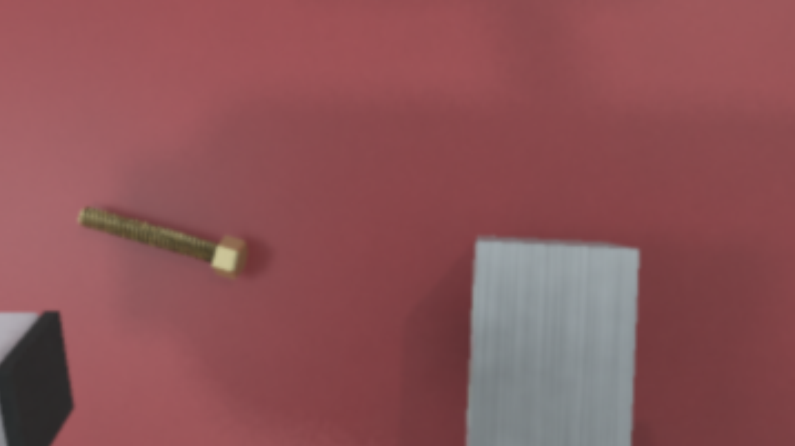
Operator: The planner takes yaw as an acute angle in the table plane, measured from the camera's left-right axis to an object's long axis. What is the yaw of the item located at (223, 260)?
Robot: 15 degrees
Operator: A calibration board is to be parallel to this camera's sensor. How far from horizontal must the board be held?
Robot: 6 degrees
